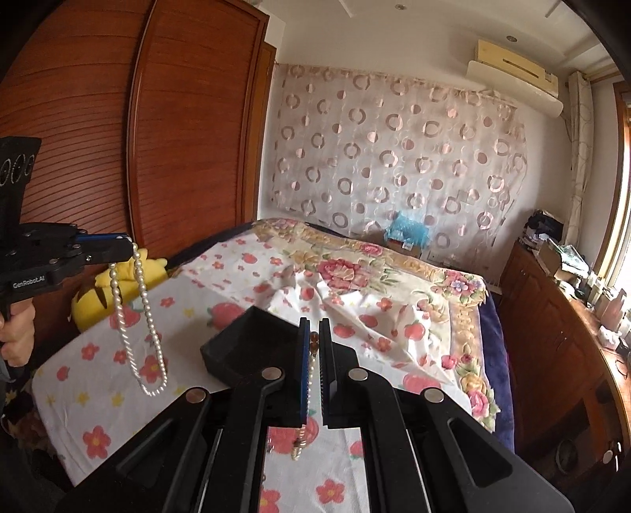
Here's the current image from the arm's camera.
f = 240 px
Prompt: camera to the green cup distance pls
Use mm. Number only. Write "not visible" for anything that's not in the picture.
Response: not visible

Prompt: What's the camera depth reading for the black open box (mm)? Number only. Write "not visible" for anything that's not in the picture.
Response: 384

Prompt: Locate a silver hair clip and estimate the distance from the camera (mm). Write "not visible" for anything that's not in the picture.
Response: not visible

